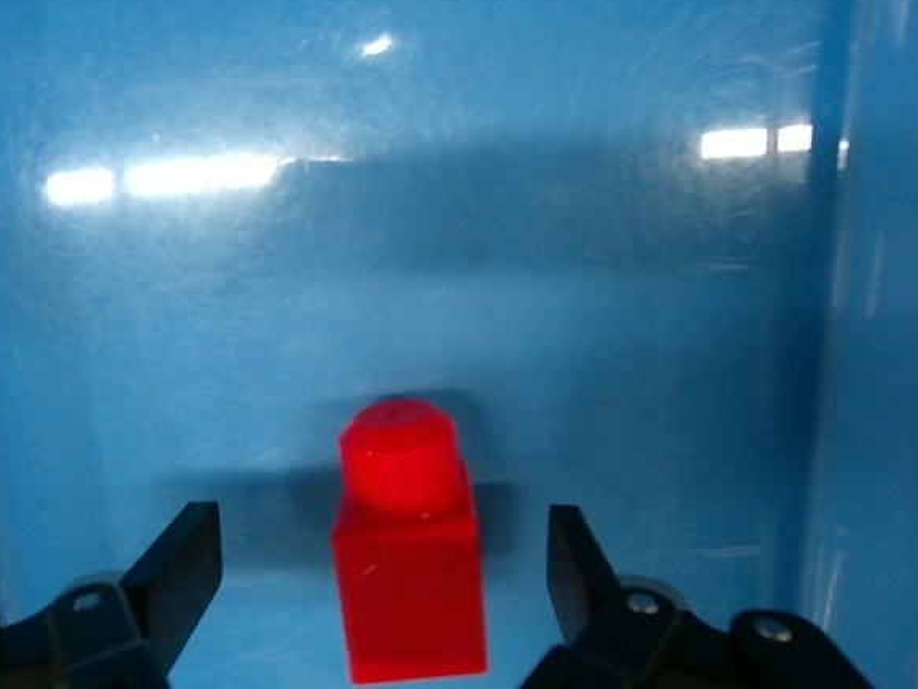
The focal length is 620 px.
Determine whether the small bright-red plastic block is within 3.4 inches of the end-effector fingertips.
yes
